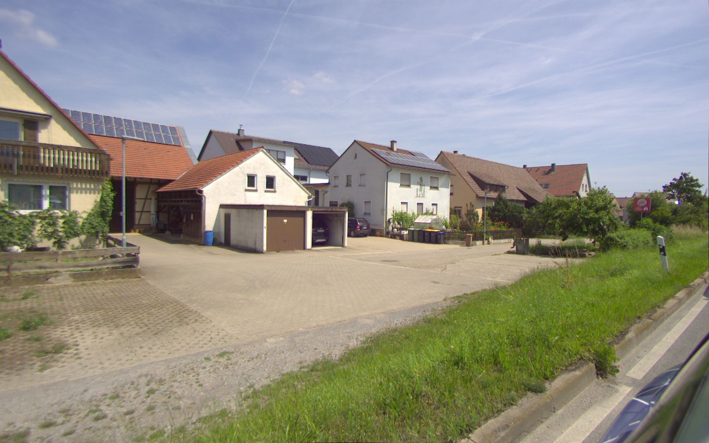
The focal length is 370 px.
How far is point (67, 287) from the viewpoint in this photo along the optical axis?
9584mm

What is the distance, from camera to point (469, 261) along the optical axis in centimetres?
1748

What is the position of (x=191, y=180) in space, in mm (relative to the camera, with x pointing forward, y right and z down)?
(26619, -11516, -2549)

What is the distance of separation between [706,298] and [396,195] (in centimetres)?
2866

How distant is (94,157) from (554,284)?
1830 cm

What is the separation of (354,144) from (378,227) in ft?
29.0

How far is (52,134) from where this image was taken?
17.0 m

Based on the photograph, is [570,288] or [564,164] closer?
[570,288]

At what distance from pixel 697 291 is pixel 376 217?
28176mm

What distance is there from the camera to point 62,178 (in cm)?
1572

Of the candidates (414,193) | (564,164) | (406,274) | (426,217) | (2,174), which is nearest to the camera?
(406,274)

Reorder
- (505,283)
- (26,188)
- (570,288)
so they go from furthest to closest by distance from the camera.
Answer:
(26,188), (505,283), (570,288)

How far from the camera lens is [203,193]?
23326 millimetres

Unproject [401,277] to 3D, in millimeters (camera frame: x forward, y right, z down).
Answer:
(12303, 1725, 1932)

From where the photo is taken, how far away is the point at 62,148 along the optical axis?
605 inches

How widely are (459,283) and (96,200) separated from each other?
15.9m

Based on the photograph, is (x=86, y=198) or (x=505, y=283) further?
(x=86, y=198)

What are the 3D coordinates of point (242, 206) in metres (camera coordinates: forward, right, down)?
(21.46, -6.26, -0.64)

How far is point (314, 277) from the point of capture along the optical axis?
38.5ft

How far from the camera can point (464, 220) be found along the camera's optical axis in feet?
152

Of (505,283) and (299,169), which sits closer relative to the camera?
(505,283)

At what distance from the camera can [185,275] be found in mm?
11763

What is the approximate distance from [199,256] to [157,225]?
1678 cm
